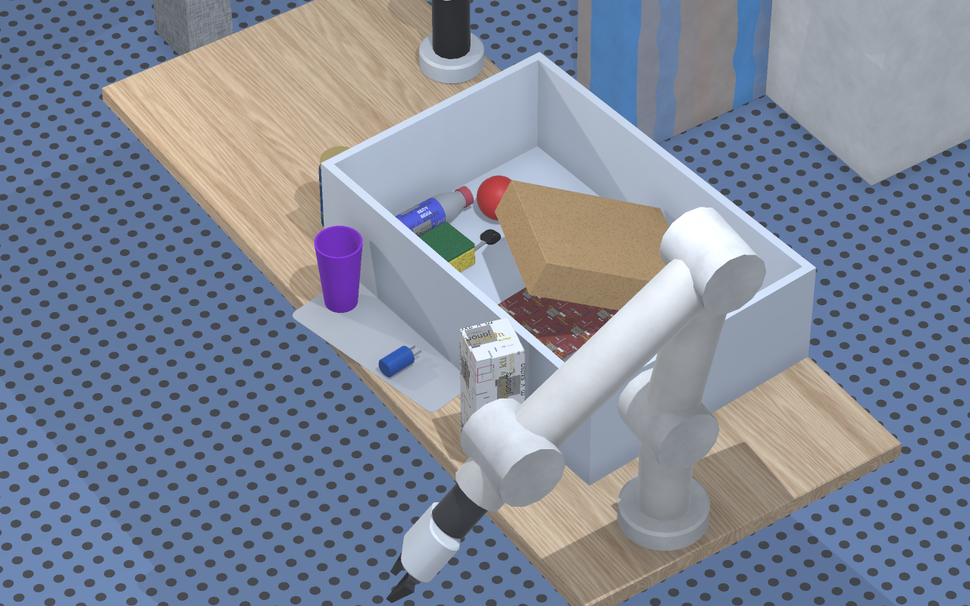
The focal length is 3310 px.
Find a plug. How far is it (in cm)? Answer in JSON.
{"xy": [398, 360], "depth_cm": 460.9}
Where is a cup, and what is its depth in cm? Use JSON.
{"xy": [339, 267], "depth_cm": 464.3}
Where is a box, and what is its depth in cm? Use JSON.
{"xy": [581, 244], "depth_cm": 459.3}
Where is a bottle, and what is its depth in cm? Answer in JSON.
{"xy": [436, 210], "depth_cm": 481.2}
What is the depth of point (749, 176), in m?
6.235
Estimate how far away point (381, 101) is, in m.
5.058
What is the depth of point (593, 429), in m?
4.398
